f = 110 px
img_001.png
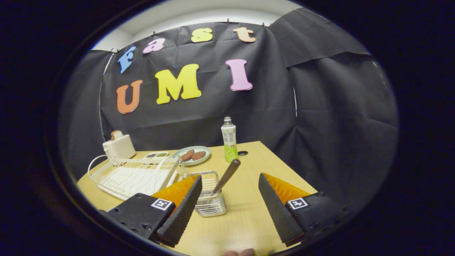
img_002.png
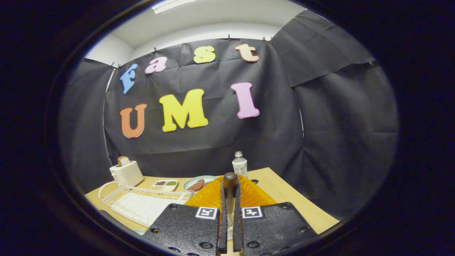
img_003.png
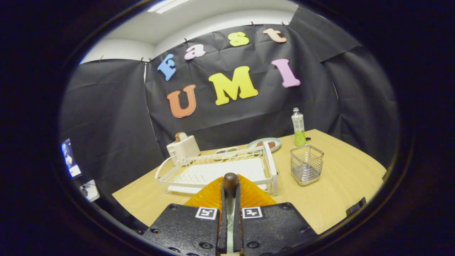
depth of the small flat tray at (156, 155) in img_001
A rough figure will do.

57 centimeters

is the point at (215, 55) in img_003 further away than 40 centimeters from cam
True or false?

True

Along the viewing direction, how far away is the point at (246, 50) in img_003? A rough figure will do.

74 centimeters

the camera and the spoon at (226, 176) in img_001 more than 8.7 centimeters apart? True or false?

True

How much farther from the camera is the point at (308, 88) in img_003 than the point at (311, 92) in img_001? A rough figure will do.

10 centimeters

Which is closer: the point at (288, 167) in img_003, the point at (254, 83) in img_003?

The point at (288, 167) in img_003

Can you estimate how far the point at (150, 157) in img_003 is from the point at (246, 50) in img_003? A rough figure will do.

142 centimeters

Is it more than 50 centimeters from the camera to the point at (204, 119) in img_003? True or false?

True

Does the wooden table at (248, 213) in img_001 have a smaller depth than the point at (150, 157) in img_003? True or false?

True

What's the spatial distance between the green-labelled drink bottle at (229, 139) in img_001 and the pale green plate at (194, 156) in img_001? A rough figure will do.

22 centimeters

